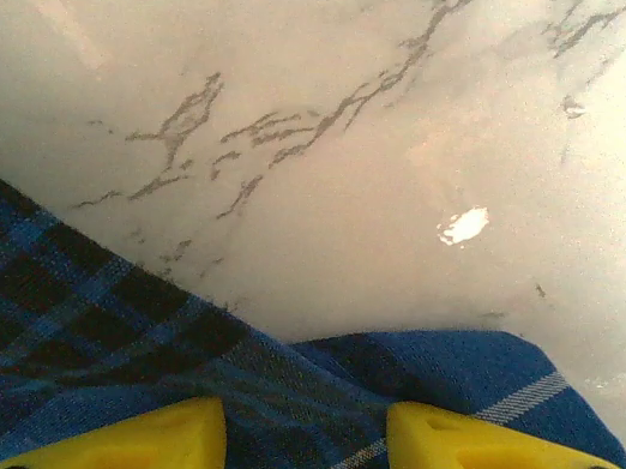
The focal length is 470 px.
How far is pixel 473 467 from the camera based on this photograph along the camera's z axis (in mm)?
70

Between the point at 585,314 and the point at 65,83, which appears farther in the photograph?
the point at 585,314

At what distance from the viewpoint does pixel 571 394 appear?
0.09 m

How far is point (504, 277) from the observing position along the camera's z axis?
94mm

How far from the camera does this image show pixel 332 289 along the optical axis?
90 mm

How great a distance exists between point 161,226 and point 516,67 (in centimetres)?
6.7

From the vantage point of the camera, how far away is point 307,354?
9.1 centimetres

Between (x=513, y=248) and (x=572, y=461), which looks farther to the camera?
(x=513, y=248)

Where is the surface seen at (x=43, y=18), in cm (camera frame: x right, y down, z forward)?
(-4.0, -3.2, 6.9)

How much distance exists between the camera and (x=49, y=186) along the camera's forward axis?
0.252 feet

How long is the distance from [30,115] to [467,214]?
2.99 inches

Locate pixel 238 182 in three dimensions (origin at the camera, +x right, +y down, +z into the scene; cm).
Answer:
(-1.3, -0.9, 8.1)

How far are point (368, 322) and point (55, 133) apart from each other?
0.07 meters

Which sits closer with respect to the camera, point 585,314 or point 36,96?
point 36,96

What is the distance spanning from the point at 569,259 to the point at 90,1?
0.10 m

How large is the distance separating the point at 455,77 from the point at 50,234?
0.240 ft

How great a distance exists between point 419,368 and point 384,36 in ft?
0.19

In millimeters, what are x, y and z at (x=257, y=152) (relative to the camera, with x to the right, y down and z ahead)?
(-9, -14, 80)

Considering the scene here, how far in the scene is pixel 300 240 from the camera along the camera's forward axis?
0.09m

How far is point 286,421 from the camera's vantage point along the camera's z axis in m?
0.09

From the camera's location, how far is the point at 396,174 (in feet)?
0.28
